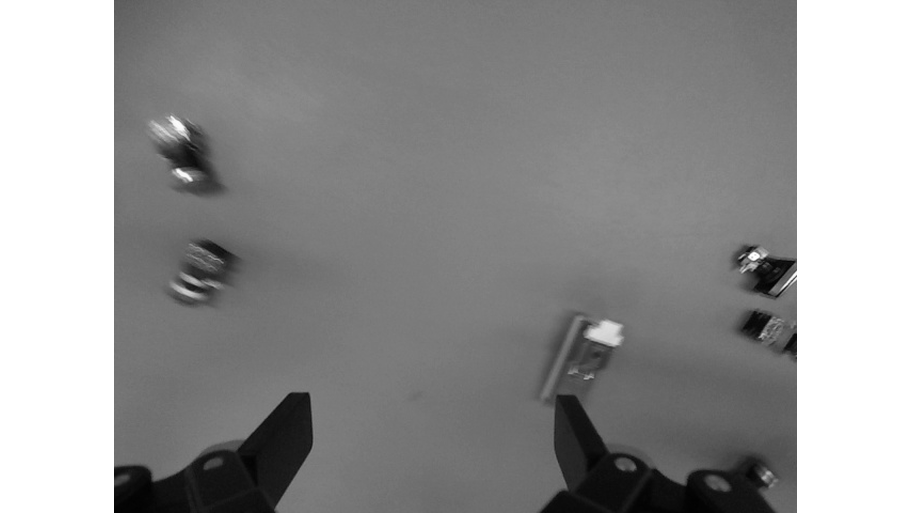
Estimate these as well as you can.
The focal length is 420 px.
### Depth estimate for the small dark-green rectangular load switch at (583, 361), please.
0.501 m.

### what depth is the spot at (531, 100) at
0.479 m.

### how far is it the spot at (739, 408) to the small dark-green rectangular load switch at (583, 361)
0.258 m.

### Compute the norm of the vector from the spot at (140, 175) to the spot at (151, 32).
0.156 m.

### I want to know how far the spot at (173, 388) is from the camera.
0.523 m.

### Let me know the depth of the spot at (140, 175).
0.475 m.

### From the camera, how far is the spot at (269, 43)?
0.455 m.

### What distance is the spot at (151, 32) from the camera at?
0.449 m.

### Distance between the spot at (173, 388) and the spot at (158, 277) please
0.145 m.

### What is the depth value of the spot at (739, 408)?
0.565 m.

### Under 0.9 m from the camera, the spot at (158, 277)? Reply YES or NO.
YES.

